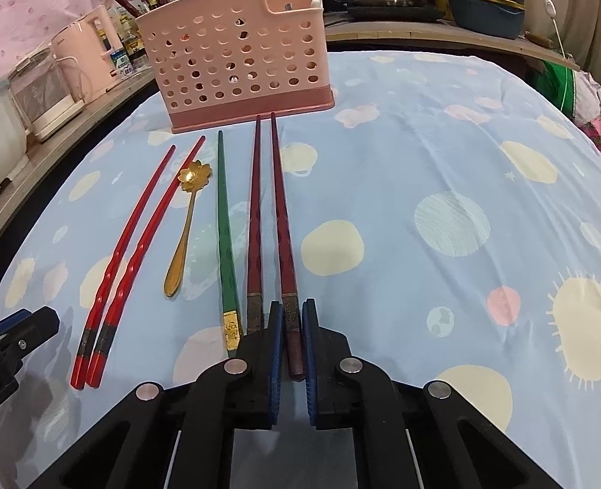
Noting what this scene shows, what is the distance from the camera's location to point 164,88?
25.2 cm

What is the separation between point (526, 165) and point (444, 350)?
0.546 feet

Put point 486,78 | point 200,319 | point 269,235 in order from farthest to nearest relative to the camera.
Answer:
1. point 486,78
2. point 269,235
3. point 200,319

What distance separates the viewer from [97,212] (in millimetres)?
219

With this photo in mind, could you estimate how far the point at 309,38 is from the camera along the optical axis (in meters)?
0.22

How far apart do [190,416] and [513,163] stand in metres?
0.24

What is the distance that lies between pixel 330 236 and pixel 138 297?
11.9 centimetres

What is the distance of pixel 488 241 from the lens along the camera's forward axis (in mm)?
133

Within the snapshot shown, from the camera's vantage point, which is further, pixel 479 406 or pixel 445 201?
pixel 445 201

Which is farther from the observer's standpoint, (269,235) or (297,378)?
(269,235)

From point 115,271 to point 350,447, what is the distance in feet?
0.58

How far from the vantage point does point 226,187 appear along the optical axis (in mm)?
202

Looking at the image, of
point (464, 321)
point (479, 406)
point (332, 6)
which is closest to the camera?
point (479, 406)

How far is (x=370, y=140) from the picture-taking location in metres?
0.21

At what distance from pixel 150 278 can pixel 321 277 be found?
105 mm

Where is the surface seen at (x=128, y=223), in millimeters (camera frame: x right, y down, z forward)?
(-135, -17, 196)

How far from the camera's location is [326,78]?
0.814 ft

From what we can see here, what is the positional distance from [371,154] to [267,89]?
13.3 centimetres

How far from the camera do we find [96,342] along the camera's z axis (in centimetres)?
13.3

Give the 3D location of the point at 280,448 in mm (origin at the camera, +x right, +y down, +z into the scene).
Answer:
(-7, 81, 92)

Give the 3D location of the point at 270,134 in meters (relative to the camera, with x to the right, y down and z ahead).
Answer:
(-0.026, -0.098, 0.241)

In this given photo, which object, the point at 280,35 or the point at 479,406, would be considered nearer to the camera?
the point at 479,406

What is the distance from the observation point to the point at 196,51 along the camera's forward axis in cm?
21.7
